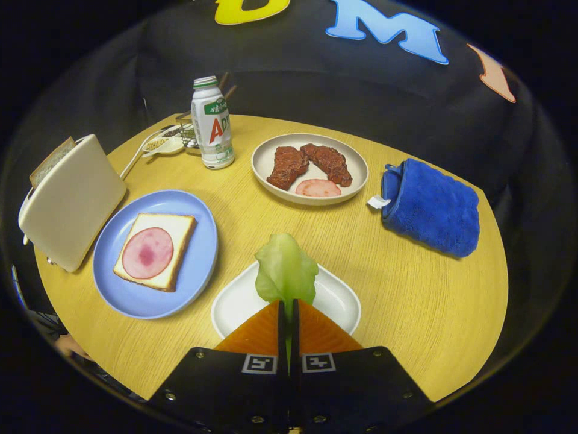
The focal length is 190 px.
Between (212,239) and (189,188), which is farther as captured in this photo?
(189,188)

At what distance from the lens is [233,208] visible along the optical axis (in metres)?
0.273

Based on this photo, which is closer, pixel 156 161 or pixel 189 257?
pixel 189 257

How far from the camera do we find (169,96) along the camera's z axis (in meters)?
0.541

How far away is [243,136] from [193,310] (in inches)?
17.11

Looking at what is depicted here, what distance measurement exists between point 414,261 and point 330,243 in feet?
0.428

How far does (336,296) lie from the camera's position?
18.5 centimetres

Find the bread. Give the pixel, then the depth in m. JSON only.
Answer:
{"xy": [155, 250], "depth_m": 0.195}

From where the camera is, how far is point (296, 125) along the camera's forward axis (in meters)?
0.486

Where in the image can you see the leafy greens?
(285,270)

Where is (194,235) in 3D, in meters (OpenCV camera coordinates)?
(-0.120, 0.027, 0.226)

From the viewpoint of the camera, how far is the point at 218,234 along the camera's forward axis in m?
0.243

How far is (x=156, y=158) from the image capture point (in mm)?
369

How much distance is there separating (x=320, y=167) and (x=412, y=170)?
0.158m

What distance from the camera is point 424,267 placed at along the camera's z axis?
0.219 meters

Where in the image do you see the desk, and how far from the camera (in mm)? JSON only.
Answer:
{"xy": [414, 289], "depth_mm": 198}

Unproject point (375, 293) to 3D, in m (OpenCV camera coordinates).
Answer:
(0.103, 0.104, 0.197)

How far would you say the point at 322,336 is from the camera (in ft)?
0.277

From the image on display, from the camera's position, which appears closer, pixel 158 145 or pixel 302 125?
pixel 158 145

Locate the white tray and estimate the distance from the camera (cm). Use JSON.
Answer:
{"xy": [239, 301], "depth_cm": 17.9}

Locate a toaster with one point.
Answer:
(71, 202)

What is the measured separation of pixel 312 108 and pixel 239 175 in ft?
1.187
